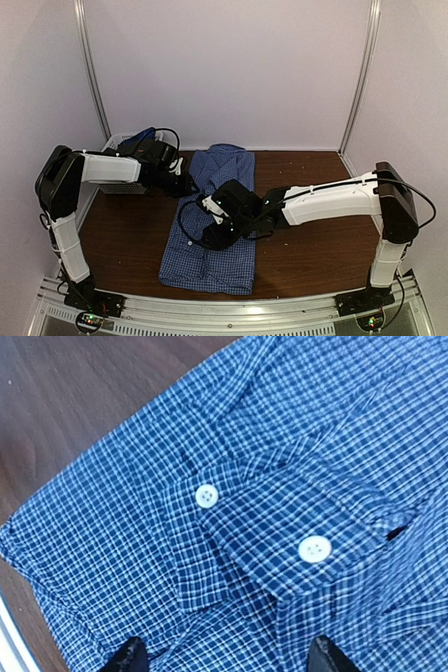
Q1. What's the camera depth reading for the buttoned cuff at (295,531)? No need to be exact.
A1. about 15 cm

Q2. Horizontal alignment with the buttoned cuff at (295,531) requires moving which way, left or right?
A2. right

